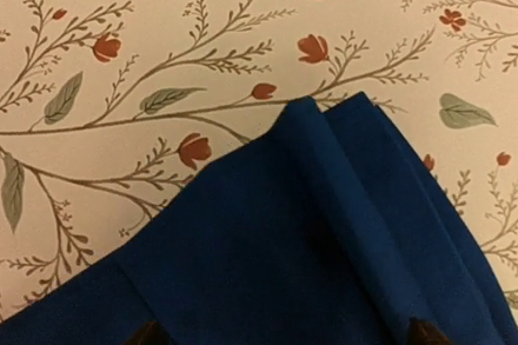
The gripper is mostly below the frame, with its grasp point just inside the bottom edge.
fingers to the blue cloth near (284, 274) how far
I estimate 5cm.
